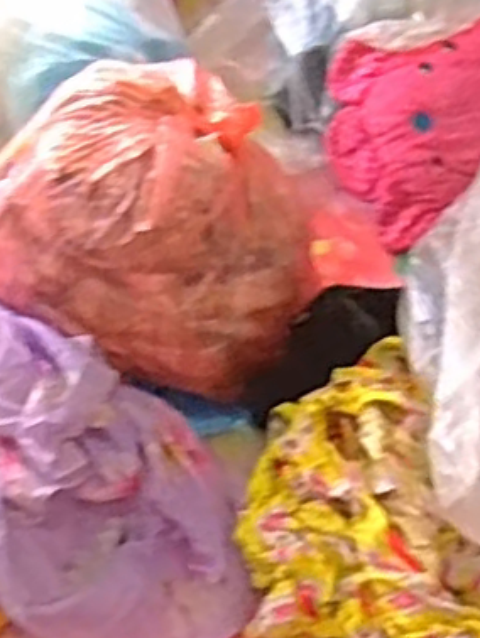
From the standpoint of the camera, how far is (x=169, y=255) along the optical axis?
2.493 ft

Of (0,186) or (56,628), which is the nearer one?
(56,628)

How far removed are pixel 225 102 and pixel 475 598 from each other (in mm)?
455

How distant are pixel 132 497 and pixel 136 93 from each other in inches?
12.92

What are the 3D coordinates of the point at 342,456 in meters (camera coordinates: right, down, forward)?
(0.074, 0.098, 0.722)

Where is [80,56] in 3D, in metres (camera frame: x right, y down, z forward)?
(-0.163, -0.267, 0.945)

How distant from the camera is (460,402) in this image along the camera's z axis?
47.5cm

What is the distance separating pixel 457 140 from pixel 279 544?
0.498 metres

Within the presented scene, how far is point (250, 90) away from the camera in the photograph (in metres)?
1.171

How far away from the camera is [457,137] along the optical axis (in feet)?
3.366

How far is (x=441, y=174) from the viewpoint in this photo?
3.314 feet

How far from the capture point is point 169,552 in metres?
0.769

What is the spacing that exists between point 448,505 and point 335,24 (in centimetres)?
76.4

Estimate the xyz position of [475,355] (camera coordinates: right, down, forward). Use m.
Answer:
(0.121, 0.018, 0.506)

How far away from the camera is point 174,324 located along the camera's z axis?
75.9cm

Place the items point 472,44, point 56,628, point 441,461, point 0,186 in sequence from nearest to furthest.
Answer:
point 441,461, point 56,628, point 0,186, point 472,44

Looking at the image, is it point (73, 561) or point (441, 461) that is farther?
point (73, 561)

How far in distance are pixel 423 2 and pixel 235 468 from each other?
593 mm

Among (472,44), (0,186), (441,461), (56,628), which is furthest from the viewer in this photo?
(472,44)

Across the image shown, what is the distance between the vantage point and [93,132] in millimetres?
777

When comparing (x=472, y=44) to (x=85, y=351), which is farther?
(x=472, y=44)

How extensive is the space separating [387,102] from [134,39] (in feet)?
0.927

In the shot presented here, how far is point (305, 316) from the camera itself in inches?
35.11
